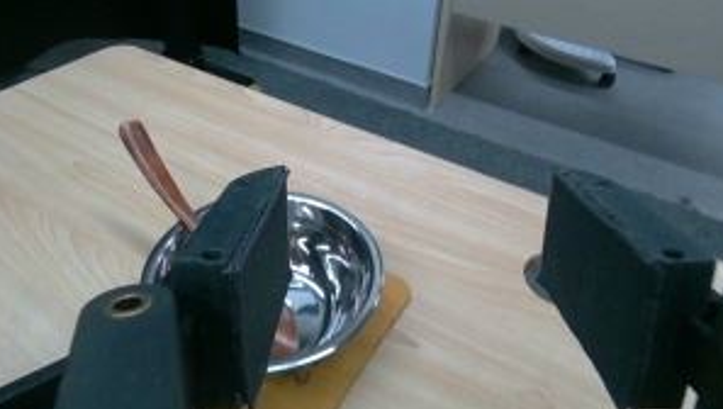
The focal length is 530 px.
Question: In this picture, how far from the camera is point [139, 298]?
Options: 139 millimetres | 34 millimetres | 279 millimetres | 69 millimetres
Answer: 69 millimetres

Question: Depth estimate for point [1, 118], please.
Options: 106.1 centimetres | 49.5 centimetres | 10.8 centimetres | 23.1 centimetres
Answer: 49.5 centimetres

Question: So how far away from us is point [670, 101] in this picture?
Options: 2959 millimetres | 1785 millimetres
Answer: 1785 millimetres

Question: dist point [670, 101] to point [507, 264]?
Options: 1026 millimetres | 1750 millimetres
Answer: 1750 millimetres

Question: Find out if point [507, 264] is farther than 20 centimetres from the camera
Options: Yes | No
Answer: Yes

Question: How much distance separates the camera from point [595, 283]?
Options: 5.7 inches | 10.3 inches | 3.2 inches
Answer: 3.2 inches

